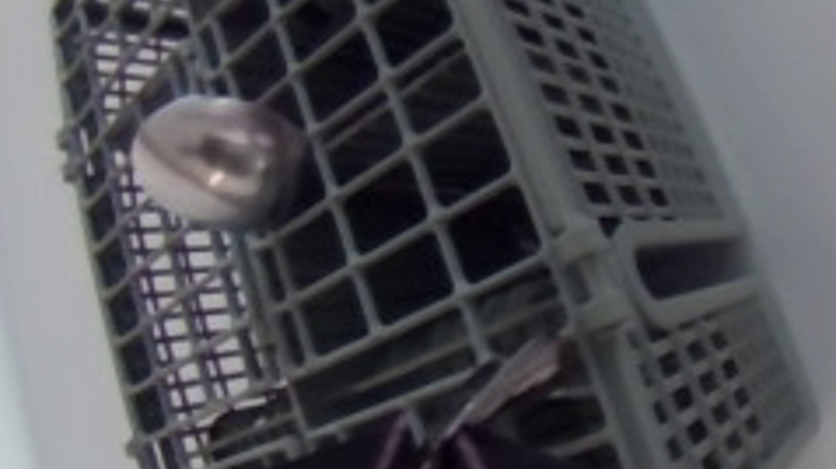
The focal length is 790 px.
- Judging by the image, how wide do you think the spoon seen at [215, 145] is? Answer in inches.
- 1.3 inches
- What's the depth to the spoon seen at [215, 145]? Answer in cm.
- 15.0 centimeters
